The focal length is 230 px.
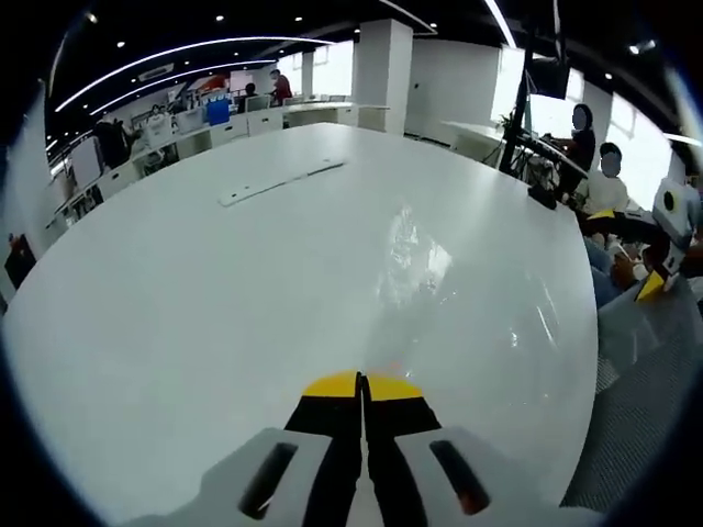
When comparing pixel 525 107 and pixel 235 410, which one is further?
pixel 525 107

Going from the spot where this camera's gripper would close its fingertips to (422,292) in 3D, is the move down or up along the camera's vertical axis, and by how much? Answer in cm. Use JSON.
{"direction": "up", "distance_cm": 2.2}

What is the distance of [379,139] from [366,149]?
16.7 cm

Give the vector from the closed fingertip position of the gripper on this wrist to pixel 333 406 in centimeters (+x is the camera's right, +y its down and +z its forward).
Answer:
(-0.6, 0.2, -5.1)

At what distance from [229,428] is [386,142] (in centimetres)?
83.9

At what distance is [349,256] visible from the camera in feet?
0.862

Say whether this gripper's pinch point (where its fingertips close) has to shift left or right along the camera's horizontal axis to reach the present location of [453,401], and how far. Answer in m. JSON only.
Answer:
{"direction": "right", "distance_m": 0.076}

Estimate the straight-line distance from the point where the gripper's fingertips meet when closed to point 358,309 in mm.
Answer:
86

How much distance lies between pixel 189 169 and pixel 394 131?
13.896 feet

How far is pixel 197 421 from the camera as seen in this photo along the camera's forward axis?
11.4 cm

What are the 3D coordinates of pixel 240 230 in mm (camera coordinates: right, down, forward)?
(-165, -48, 295)

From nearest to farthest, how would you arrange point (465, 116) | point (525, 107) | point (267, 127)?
point (525, 107)
point (267, 127)
point (465, 116)

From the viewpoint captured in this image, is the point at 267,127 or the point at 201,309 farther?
the point at 267,127

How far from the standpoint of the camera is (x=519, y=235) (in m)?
0.329

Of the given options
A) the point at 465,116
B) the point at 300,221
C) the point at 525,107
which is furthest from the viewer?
the point at 465,116

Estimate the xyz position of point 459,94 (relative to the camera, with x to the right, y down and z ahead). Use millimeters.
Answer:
(1980, -3278, 3290)

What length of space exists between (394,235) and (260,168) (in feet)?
1.239

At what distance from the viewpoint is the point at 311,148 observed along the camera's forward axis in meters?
0.613

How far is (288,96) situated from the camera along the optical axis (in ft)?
11.057

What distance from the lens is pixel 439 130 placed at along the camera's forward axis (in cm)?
398.3

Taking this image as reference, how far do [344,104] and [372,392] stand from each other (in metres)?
3.633

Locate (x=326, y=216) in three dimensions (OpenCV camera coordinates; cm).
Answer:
(-4.4, -6.7, 32.4)

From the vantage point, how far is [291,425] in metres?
0.062

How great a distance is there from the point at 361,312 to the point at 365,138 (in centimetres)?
72.3

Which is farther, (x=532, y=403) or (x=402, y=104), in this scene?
(x=402, y=104)

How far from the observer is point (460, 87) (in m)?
3.180

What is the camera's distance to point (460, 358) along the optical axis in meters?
0.172
